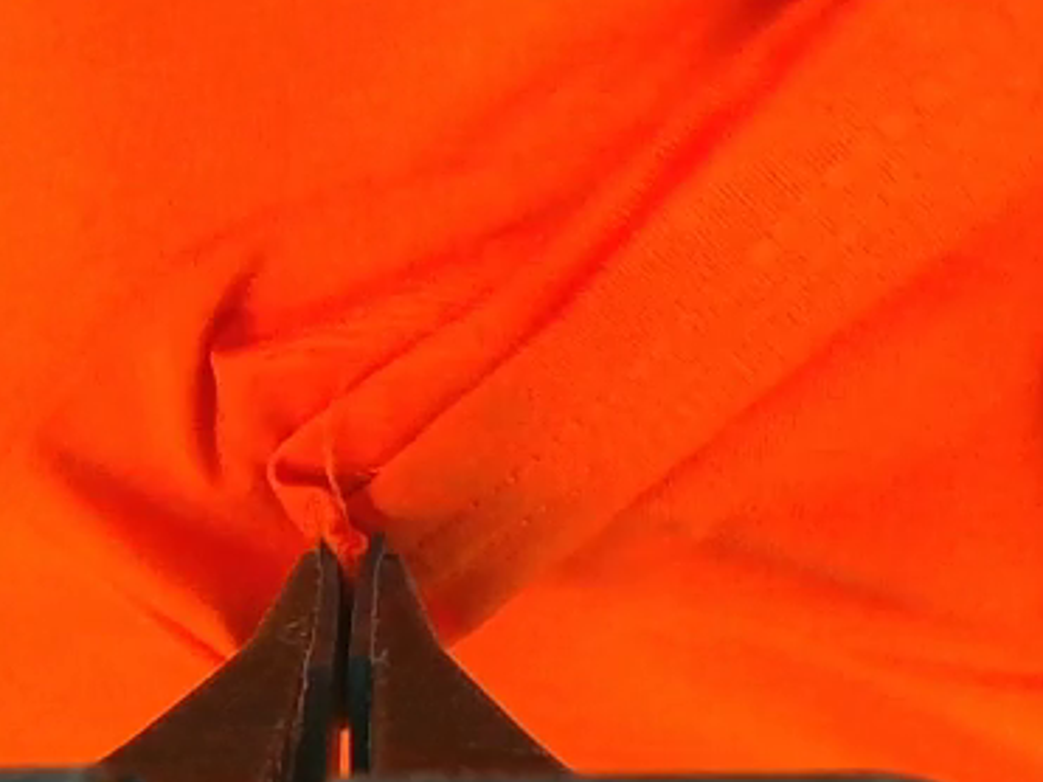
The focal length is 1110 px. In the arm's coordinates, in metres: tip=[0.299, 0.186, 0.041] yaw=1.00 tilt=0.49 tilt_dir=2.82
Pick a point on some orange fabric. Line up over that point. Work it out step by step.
Orange fabric: pixel (709, 198)
Spot straight below the gripper: (366, 550)
Offset right in the image ~ 0.042 m
Offset up in the image ~ 0.051 m
Image right, in the arm's axes = (cos(yaw), sin(yaw)) = (cos(1.00), sin(1.00)) = (0.540, 0.841)
Image up, in the arm's axes = (-sin(yaw), cos(yaw)) = (-0.841, 0.540)
Move = offset right * image right + offset up * image up = 0.042 * (0.540, 0.841) + 0.051 * (-0.841, 0.540) = (-0.020, 0.063) m
Target = tip + move = (0.299, 0.186) + (-0.020, 0.063) = (0.279, 0.249) m
Distance to move = sqrt((-0.020)**2 + 0.063**2) = 0.066 m
Already lined up (within 0.02 m)? 0.066 >= 0.02, so no
